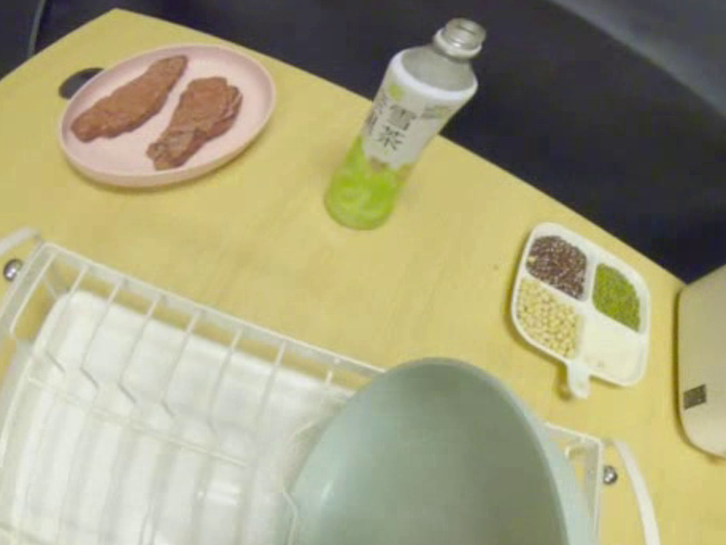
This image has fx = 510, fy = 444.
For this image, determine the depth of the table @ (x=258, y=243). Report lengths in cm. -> 43.6 centimetres
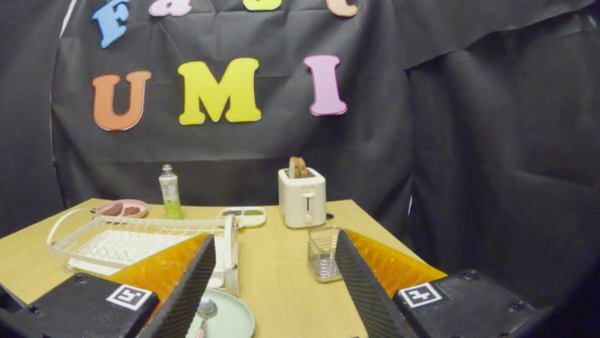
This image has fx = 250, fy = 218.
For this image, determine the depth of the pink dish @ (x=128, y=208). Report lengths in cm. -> 72.5 centimetres
